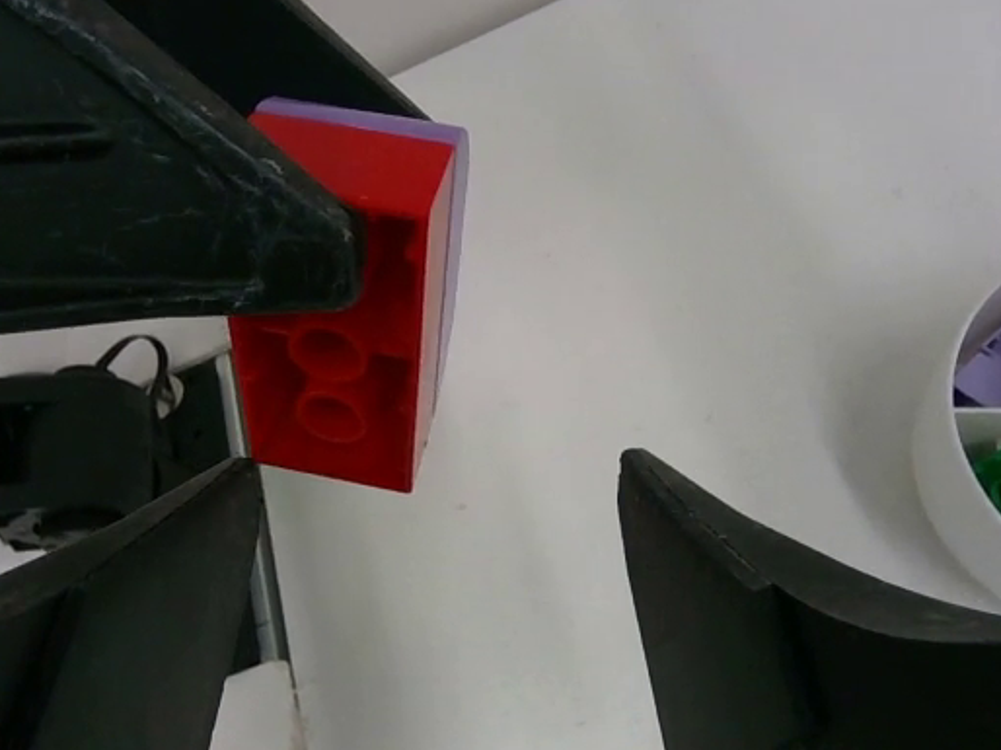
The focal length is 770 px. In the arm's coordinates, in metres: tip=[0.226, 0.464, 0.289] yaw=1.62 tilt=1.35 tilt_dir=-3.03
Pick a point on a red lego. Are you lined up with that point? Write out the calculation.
Red lego: pixel (349, 336)
Spot straight below the gripper: (438, 469)
Error right in the image ≈ -0.002 m
Error up in the image ≈ 0.008 m
Image right, in the arm's axes = (cos(yaw), sin(yaw)) = (cos(1.62), sin(1.62)) = (-0.049, 0.999)
Image up, in the arm's axes = (-sin(yaw), cos(yaw)) = (-0.999, -0.049)
Move = error right × image right + error up × image up = -0.002 × (-0.049, 0.999) + 0.008 × (-0.999, -0.049) = (-0.008, -0.002) m
New position = tip + move = (0.226, 0.464) + (-0.008, -0.002) = (0.218, 0.462) m
Length of the move = √((-0.008)² + (-0.002)²) = 0.008 m
Lined up (within 0.02 m)? 0.008 < 0.02, so yes
